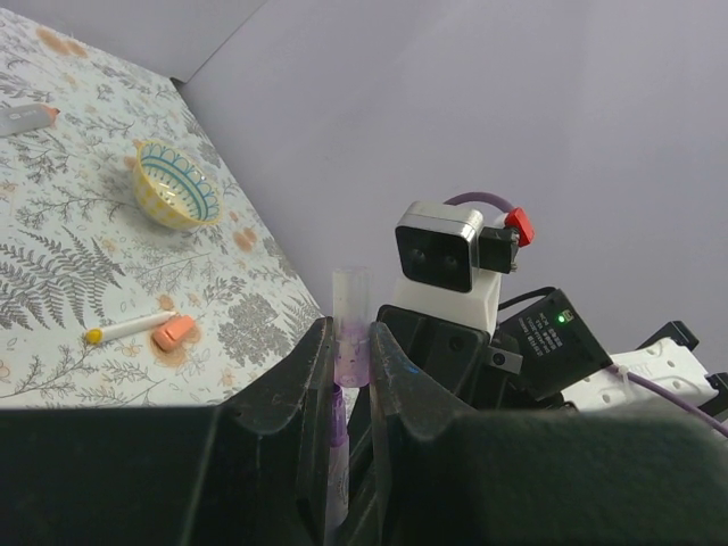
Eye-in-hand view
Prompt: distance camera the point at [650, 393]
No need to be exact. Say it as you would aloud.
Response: Thirty-nine centimetres.

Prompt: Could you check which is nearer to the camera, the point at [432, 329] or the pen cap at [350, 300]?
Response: The pen cap at [350, 300].

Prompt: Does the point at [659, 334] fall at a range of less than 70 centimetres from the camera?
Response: Yes.

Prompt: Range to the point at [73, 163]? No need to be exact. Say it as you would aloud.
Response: Forty-eight centimetres.

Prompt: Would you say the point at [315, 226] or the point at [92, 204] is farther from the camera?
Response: The point at [315, 226].

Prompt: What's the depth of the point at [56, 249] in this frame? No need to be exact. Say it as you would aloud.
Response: Forty centimetres.

